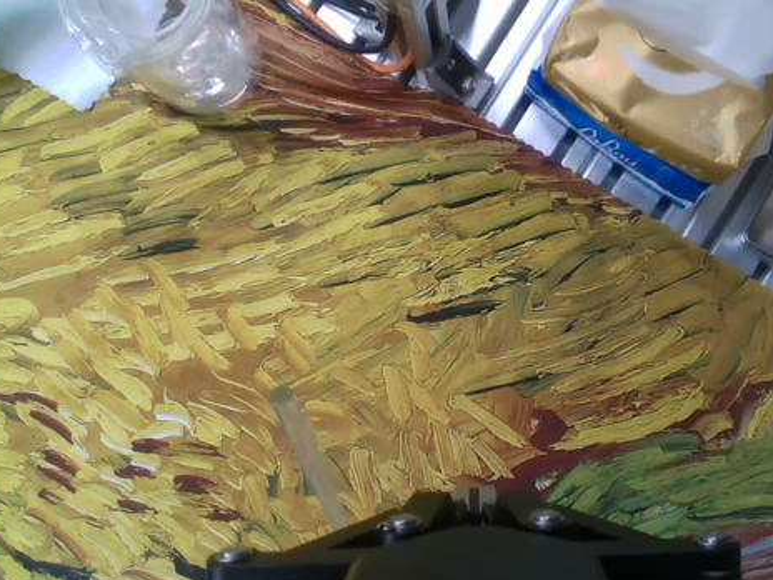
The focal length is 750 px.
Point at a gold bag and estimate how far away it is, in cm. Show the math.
Location: (700, 130)
Edges: (544, 62), (767, 125)
Apparent size = sqrt((767 - 544)^2 + (125 - 62)^2) = 232 px
Physical size: about 13.4 cm
Depth = focal length * physical size / apparent size = 750 * 13.4 / 232 = 43.3 cm
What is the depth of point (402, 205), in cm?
51.2
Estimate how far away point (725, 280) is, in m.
0.509
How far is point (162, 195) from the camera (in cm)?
51.0
